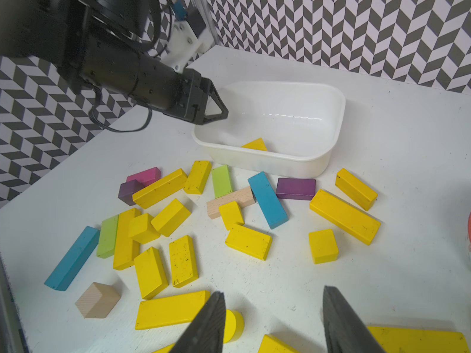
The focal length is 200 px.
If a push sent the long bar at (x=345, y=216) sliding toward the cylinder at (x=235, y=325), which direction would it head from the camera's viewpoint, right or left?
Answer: left
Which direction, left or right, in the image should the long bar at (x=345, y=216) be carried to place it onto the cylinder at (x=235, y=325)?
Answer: left
